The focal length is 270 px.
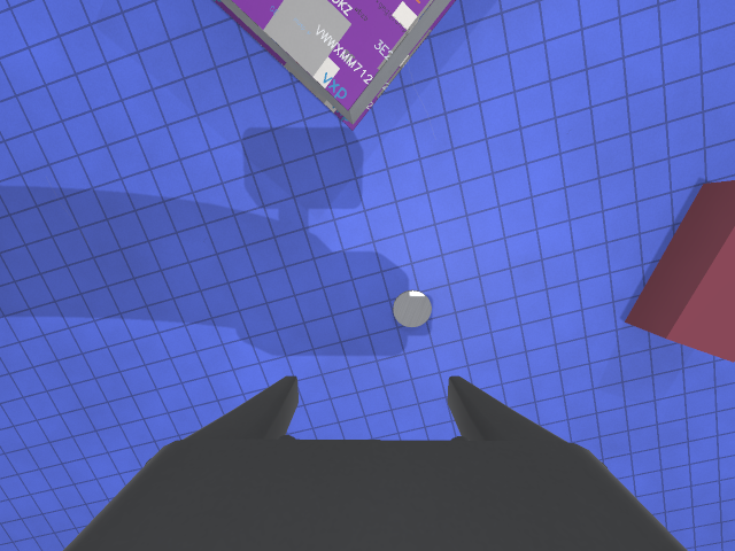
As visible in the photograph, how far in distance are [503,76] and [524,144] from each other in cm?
3.3

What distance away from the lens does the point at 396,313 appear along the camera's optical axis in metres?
0.151

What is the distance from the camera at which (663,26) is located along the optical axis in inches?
4.85

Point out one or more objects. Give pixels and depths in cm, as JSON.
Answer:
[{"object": "block", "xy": [696, 278], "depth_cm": 12.6}, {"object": "coin", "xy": [411, 309], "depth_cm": 15.0}]

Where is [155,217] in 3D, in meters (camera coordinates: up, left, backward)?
(0.031, 0.114, -0.145)

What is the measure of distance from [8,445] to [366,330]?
24.8 cm

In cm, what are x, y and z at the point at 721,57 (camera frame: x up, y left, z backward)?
(10.1, -16.4, -12.5)

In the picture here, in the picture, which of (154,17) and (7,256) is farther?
(7,256)

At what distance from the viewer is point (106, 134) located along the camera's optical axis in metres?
0.137

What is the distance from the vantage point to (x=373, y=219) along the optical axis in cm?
14.3

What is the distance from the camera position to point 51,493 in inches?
7.20

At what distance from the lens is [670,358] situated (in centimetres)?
15.5

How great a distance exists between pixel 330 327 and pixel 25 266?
17.4 centimetres

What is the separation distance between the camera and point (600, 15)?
4.84 inches

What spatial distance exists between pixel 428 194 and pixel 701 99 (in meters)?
0.134

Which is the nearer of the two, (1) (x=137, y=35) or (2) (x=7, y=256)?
(1) (x=137, y=35)

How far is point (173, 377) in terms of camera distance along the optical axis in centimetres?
16.4
